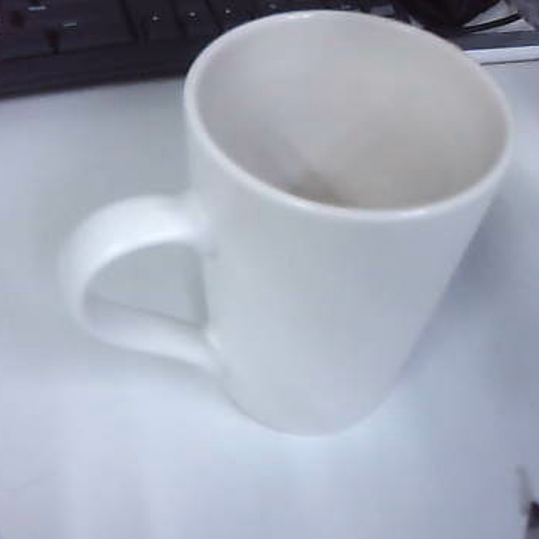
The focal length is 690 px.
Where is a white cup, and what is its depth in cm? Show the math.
Location: (348, 137)
Opposite edges: (203, 366), (386, 20)
Apparent size = sqrt((386 - 203)^2 + (366 - 20)^2) = 391 px
Actual size ≈ 12.2 cm
Distance = focal length * actual size / apparent size = 690 * 12.2 / 391 = 21.5 cm
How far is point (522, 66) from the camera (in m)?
0.417
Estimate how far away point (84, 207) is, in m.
0.305
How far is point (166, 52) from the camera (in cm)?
35.2
